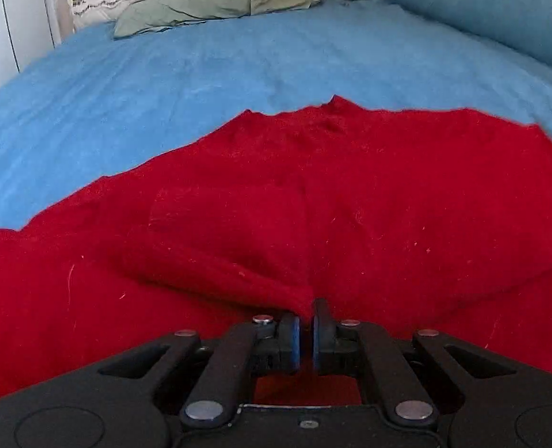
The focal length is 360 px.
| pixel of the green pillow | x=217, y=4 |
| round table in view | No. |
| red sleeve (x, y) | x=227, y=269 |
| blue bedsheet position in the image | x=169, y=87 |
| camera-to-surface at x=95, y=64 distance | 651 mm. |
